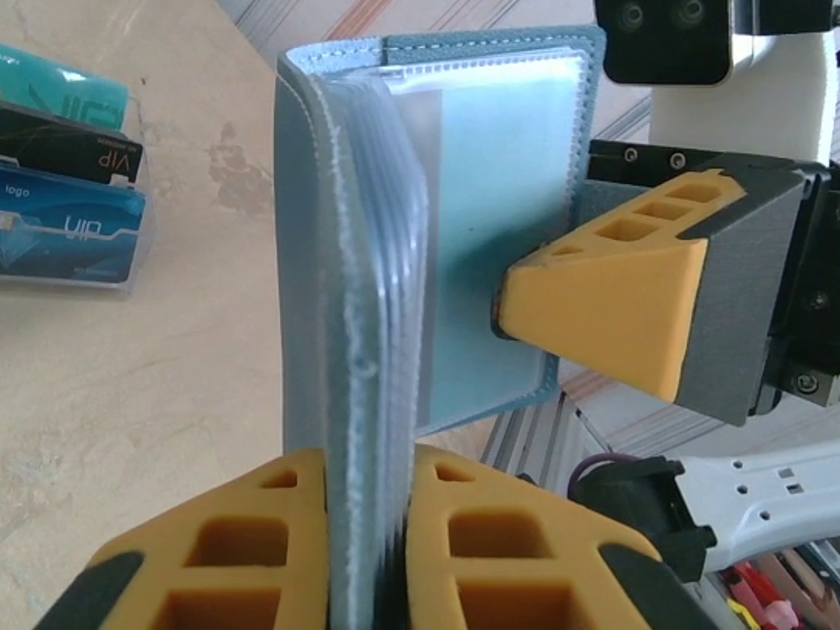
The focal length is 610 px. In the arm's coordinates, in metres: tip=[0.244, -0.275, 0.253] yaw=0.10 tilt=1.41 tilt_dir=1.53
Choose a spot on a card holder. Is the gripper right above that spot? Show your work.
Card holder: at (489, 228)
Going straight down, the gripper lands: below the picture
Offset right in the picture ~ 0.014 m
Offset up in the picture ~ 0.053 m
Picture right, in the arm's axes = (cos(yaw), sin(yaw)) = (cos(0.10), sin(0.10)) = (0.995, 0.100)
Picture up, in the arm's axes = (-sin(yaw), cos(yaw)) = (-0.100, 0.995)
Move = offset right * picture right + offset up * picture up = 0.014 * (0.995, 0.100) + 0.053 * (-0.100, 0.995) = (0.009, 0.054) m
Target = tip + move = (0.244, -0.275) + (0.009, 0.054) = (0.253, -0.221) m
Distance to move = sqrt(0.009**2 + 0.054**2) = 0.055 m
Lined up (within 0.02 m)? 0.055 >= 0.02, so no
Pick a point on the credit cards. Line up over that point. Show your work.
Credit cards: at (50, 174)
Going straight down, the gripper lands: below the picture
Offset right in the picture ~ -0.075 m
Offset up in the picture ~ 0.233 m
Picture right, in the arm's axes = (cos(yaw), sin(yaw)) = (cos(0.10), sin(0.10)) = (0.995, 0.100)
Picture up, in the arm's axes = (-sin(yaw), cos(yaw)) = (-0.100, 0.995)
Move = offset right * picture right + offset up * picture up = -0.075 * (0.995, 0.100) + 0.233 * (-0.100, 0.995) = (-0.098, 0.224) m
Target = tip + move = (0.244, -0.275) + (-0.098, 0.224) = (0.146, -0.051) m
Distance to move = sqrt((-0.098)**2 + 0.224**2) = 0.244 m
Already lined up (within 0.02 m)? 0.244 >= 0.02, so no
